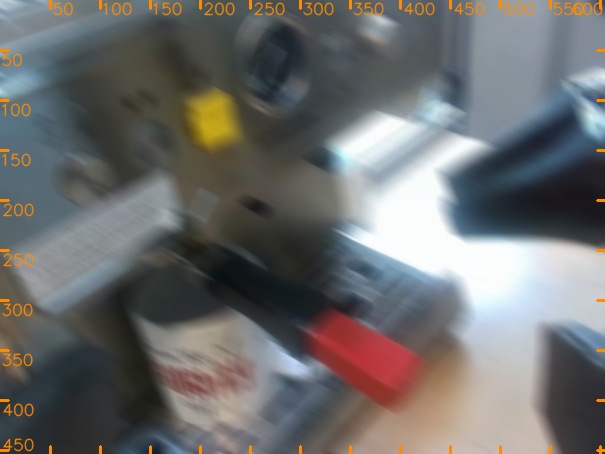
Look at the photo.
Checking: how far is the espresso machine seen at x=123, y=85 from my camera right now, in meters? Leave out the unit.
0.213

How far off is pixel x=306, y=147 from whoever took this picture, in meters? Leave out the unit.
0.304

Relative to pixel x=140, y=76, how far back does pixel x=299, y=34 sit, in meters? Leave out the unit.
0.054

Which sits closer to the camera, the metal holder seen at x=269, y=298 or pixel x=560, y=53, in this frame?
metal holder seen at x=269, y=298

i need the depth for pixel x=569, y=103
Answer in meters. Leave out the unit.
0.269

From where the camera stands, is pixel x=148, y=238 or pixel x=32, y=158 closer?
pixel x=32, y=158

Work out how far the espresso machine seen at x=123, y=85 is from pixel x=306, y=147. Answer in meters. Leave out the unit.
0.113

